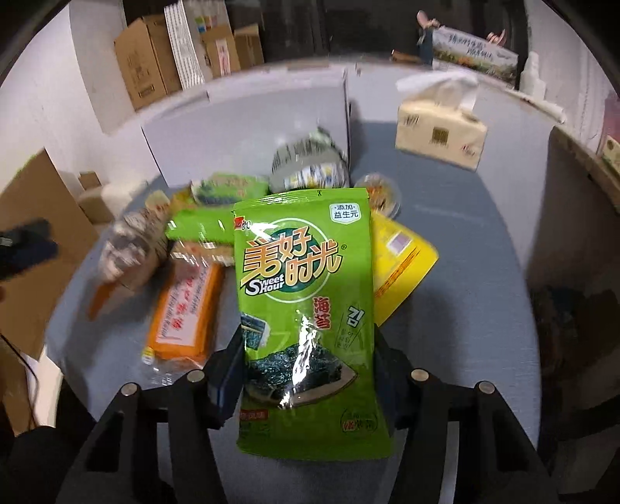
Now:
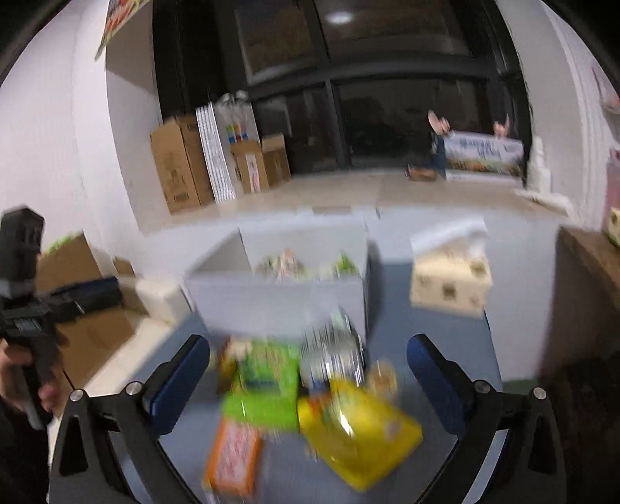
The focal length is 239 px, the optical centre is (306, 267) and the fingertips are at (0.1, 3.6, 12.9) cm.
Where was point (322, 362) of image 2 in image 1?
[298, 171]
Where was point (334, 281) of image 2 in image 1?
[311, 86]
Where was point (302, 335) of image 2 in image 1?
[274, 156]
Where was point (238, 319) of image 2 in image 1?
[200, 162]
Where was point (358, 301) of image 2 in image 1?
[340, 108]
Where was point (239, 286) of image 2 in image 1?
[201, 108]
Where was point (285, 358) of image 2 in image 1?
[251, 183]
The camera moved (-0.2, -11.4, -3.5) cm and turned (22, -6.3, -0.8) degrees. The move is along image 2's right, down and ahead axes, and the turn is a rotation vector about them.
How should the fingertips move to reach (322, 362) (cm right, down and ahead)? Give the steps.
In image 1: (298, 171)
Lens distortion: too large to triangulate
Depth by eye ~ 26.3 cm
Right of the camera ~ 1.9 cm
Down from the camera ~ 11.1 cm
From the fingertips = (right, down, depth) - fingertips = (1.9, 11.1, 26.3) - (0.1, 3.6, 12.9) = (1.8, 7.5, 13.4) cm
Is that point where the fingertips would close? no
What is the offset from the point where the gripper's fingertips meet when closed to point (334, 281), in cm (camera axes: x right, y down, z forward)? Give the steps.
In image 1: (311, 86)
Lens distortion: too large to triangulate
Depth by eye ~ 28.1 cm
Right of the camera = (x - centre x) * depth / focal length = (334 - 306) * 28.1 / 239 = 3.3 cm
Down from the camera = (y - centre y) * depth / focal length = (281 - 267) * 28.1 / 239 = 1.6 cm
From the fingertips = (right, down, depth) - fingertips = (3.3, 1.6, 28.1) - (0.1, 3.6, 12.9) = (3.2, -2.0, 15.2) cm
Is that point where the fingertips would close? no
